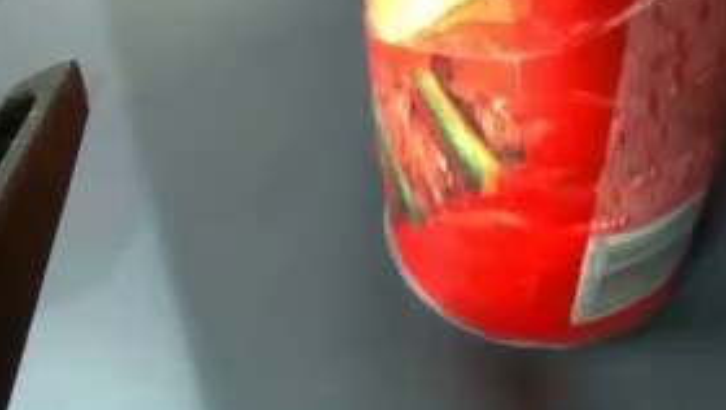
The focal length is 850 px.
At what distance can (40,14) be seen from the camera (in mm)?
283

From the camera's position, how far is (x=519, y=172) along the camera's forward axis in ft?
0.440

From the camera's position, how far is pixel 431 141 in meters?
0.140

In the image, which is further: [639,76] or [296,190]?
[296,190]

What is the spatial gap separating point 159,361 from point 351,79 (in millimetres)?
101

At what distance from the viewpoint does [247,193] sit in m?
0.235

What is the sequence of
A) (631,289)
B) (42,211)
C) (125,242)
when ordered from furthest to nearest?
1. (125,242)
2. (631,289)
3. (42,211)

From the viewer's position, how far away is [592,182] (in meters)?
0.133

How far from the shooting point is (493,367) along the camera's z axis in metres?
0.203

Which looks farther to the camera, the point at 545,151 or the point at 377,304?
the point at 377,304

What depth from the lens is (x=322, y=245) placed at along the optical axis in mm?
225

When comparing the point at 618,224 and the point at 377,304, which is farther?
the point at 377,304

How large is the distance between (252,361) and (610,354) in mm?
85

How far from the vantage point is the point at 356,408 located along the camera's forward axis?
20.1cm

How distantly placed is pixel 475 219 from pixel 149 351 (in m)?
0.101

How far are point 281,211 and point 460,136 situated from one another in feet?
0.346

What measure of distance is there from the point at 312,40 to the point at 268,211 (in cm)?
6.5

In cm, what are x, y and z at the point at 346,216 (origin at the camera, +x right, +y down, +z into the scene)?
(-0.5, 0.2, 22.9)

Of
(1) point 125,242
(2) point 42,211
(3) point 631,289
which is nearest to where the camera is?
(2) point 42,211

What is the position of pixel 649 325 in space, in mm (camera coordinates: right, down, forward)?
(68, 28, 206)

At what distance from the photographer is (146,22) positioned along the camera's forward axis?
0.277 metres

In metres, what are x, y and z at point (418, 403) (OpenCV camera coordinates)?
(0.012, 0.045, 0.200)
